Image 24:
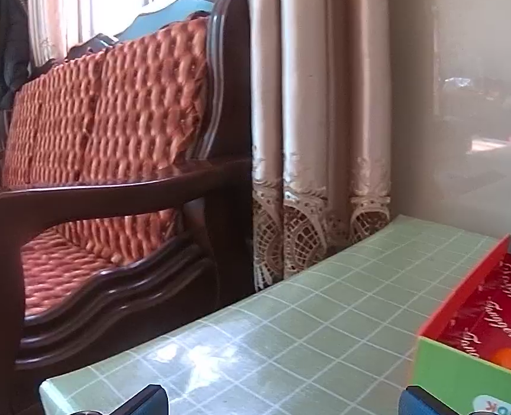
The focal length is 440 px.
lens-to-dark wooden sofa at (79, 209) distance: 54 centimeters
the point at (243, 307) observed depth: 38 centimeters
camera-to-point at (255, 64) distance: 62 centimeters
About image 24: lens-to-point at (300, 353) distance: 31 centimeters
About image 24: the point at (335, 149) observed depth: 65 centimeters
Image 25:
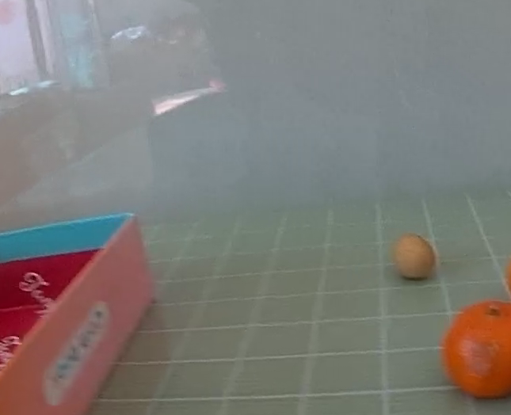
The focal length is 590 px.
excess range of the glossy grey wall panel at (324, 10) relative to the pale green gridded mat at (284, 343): 19 centimeters
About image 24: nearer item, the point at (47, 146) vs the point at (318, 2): the point at (318, 2)
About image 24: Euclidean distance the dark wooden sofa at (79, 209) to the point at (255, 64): 32 centimeters
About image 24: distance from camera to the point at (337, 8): 60 centimeters
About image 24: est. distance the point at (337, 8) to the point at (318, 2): 4 centimeters
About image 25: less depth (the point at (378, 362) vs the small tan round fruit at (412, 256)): the point at (378, 362)
